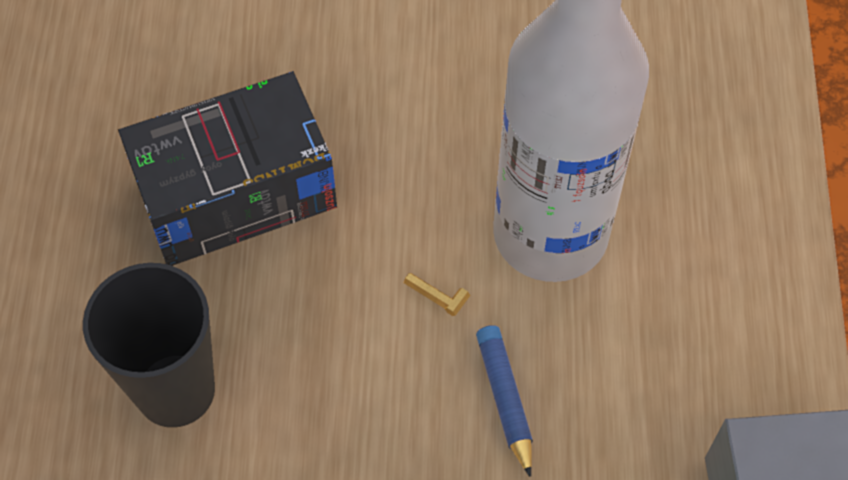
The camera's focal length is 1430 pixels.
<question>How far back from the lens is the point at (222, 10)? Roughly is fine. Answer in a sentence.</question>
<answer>The point at (222, 10) has a depth from the camera of 1.01 m.</answer>
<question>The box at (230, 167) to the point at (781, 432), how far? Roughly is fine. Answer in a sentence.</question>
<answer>A string stretched from the box at (230, 167) to the point at (781, 432) would measure 0.36 m.</answer>
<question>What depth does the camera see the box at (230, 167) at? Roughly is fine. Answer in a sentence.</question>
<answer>The estimated depth of the box at (230, 167) from the camera is 0.88 m.</answer>
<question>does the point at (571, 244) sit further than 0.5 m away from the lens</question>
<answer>Yes</answer>
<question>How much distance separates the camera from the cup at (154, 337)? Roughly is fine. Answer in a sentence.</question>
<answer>Measured from the camera, the cup at (154, 337) is 0.86 m away.</answer>
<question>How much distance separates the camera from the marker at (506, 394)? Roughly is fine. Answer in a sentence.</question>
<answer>Along the camera's viewing axis, the marker at (506, 394) is 0.86 m out.</answer>
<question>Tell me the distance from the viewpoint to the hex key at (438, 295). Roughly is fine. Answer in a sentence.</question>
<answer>Seen from the camera, the hex key at (438, 295) lies at a depth of 0.90 m.</answer>
